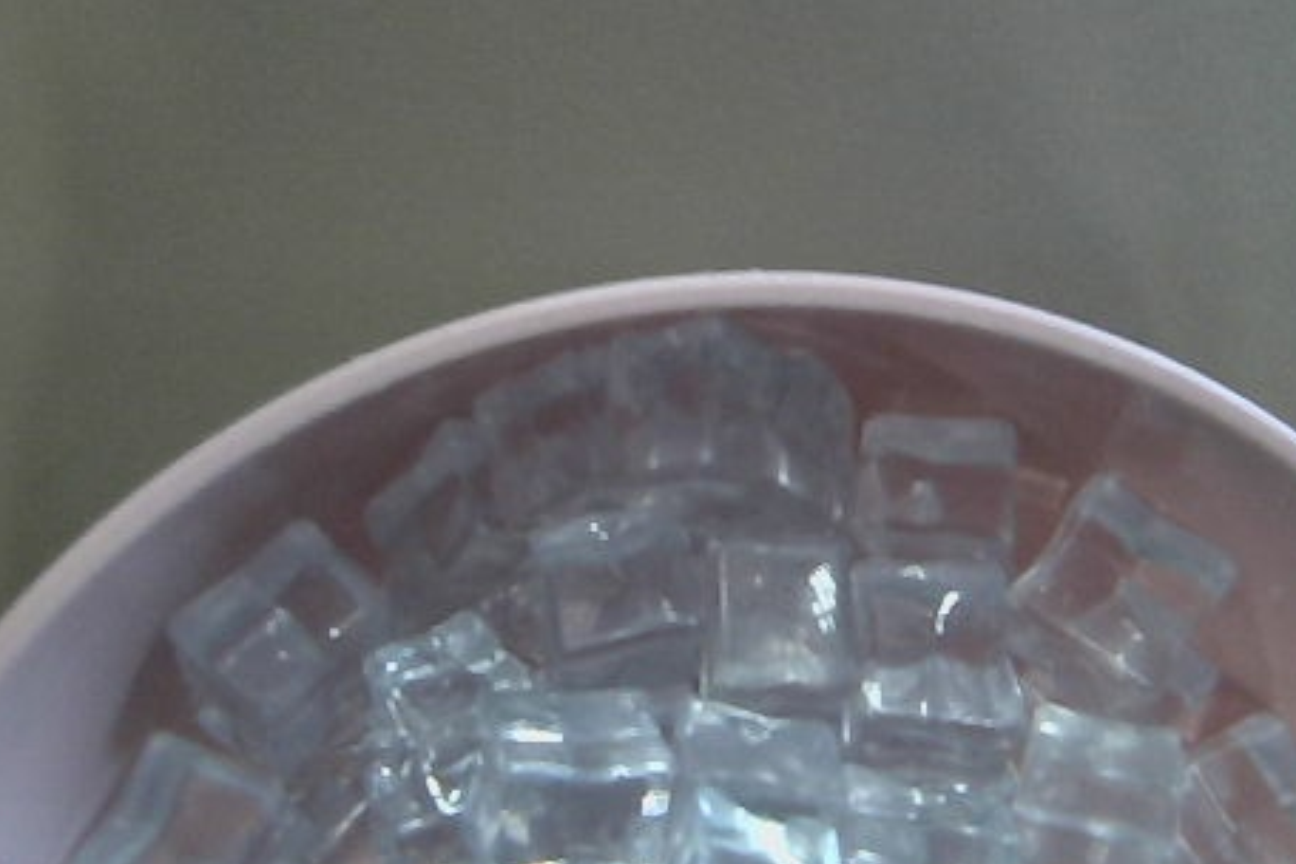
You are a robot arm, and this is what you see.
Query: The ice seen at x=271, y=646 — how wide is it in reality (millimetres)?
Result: approx. 30 millimetres
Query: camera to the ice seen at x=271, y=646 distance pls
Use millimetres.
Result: approx. 184 millimetres
